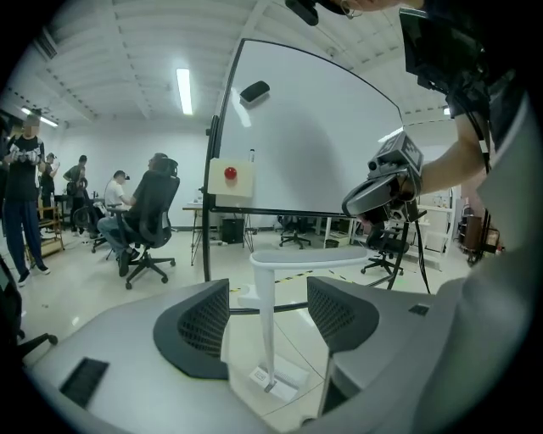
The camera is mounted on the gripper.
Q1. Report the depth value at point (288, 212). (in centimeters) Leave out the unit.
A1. 45.1

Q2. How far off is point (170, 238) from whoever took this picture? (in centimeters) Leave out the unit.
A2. 218.7

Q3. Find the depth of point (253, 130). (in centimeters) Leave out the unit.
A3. 40.0

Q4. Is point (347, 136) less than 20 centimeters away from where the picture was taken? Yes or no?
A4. no

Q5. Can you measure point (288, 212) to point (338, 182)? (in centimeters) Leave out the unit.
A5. 25.0

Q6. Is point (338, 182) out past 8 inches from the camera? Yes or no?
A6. yes

